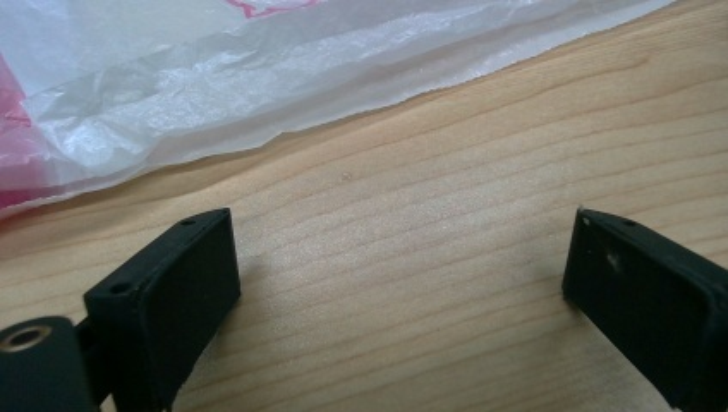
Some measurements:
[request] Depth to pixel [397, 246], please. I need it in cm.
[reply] The camera depth at pixel [397, 246] is 10.5cm.
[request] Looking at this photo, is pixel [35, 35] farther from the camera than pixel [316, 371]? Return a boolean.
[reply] true
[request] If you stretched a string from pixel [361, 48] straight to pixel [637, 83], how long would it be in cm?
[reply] The actual distance between pixel [361, 48] and pixel [637, 83] is close to 10.1cm.
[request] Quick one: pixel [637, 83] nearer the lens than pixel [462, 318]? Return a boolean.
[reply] false
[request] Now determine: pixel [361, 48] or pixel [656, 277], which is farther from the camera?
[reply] Between pixel [361, 48] and pixel [656, 277], the more distant from the lens is pixel [361, 48].
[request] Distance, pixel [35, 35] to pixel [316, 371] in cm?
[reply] Going straight from pixel [35, 35] to pixel [316, 371] covers 16.6cm.
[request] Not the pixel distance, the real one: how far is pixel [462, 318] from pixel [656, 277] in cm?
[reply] The distance separating pixel [462, 318] and pixel [656, 277] is roughly 4.3cm.
